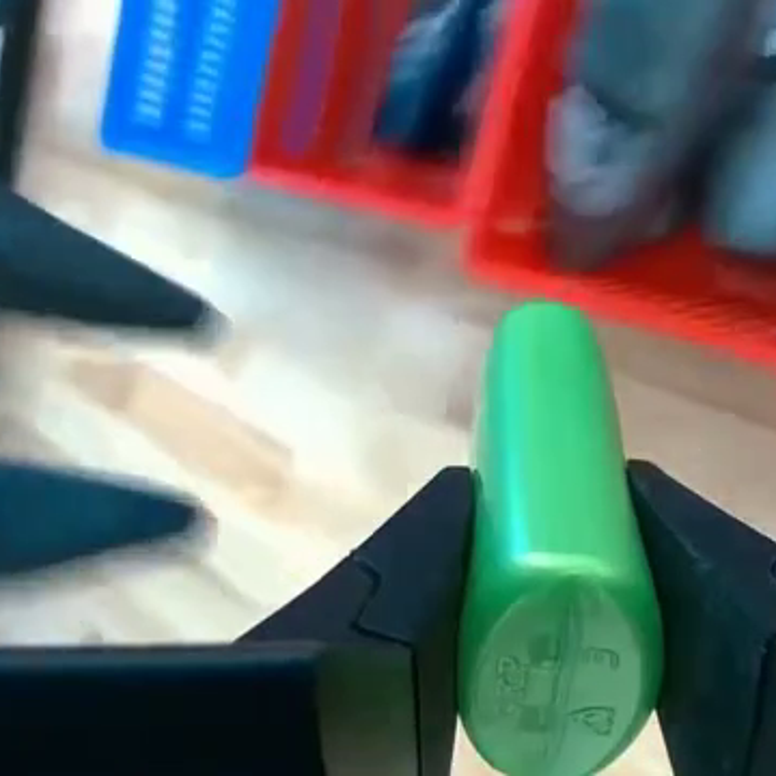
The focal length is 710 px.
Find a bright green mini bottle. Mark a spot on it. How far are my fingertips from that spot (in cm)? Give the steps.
Where the fingertips would meet: at (558, 507), depth: about 10.9 cm
Bright green mini bottle: at (563, 615), depth: about 7.5 cm
Forward = object depth - fingertip depth = 7.5 - 10.9 = -3.4 cm
Right of the fingertips: about -0.3 cm
Down from the fingertips: about 0.6 cm
Distance = sqrt(forward^2 + right^2 + down^2) = sqrt((-3.4)^2 + (-0.3)^2 + 0.6^2) = 3.5 cm
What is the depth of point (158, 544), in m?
0.153
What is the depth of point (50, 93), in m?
0.468
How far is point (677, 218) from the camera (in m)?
0.226
